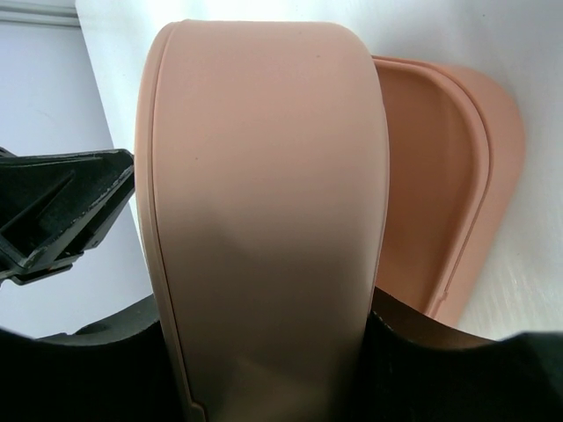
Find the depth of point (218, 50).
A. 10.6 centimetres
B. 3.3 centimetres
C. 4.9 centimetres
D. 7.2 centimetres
D
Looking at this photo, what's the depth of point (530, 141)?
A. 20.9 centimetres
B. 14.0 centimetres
B
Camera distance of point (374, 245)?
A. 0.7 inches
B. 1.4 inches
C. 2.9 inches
C
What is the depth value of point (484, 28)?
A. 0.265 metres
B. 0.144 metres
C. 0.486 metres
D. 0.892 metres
B
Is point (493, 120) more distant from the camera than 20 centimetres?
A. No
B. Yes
A
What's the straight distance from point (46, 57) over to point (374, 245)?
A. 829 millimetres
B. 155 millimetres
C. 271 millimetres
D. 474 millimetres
A
